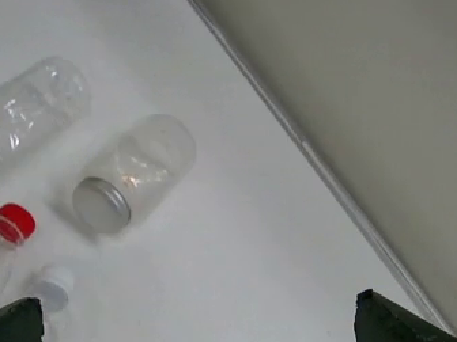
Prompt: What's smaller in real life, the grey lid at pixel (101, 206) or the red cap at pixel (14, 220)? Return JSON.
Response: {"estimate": "red cap"}

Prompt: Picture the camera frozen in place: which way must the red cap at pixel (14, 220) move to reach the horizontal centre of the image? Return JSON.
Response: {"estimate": "right"}

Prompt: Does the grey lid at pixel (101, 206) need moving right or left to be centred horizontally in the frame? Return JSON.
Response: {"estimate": "right"}

